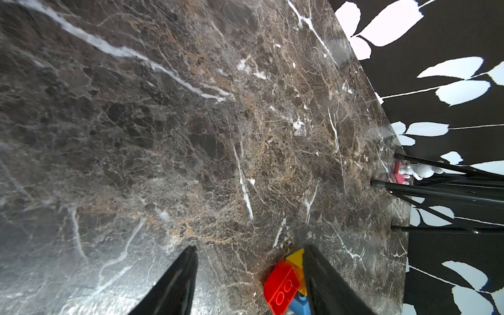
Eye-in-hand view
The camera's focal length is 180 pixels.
Operator: Work out how far the gripper fingertips are from the small red plastic brick at x=282, y=282. Give it in cm.
Robot: about 14.8 cm
